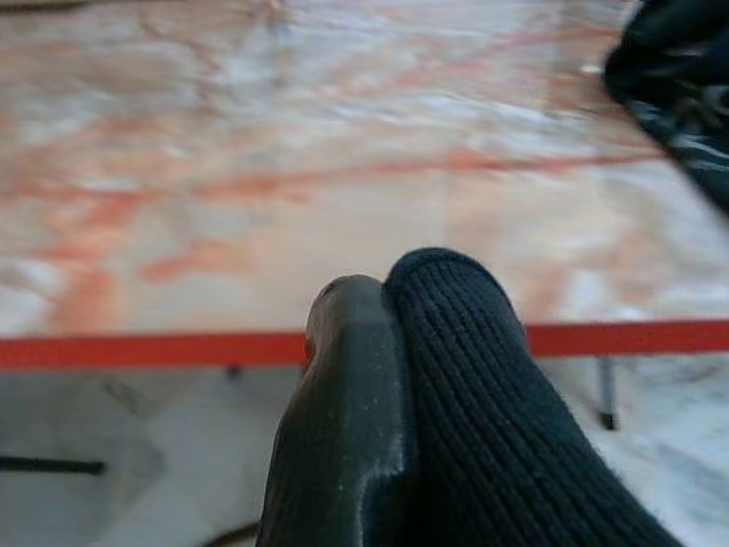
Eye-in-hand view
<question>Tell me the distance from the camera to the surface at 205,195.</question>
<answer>281 mm</answer>
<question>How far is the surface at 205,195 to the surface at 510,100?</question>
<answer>230 mm</answer>
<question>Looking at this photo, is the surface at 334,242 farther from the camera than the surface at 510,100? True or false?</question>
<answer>false</answer>
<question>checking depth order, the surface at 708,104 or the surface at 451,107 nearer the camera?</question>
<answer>the surface at 708,104</answer>
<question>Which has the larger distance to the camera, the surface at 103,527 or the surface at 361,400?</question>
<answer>the surface at 103,527</answer>
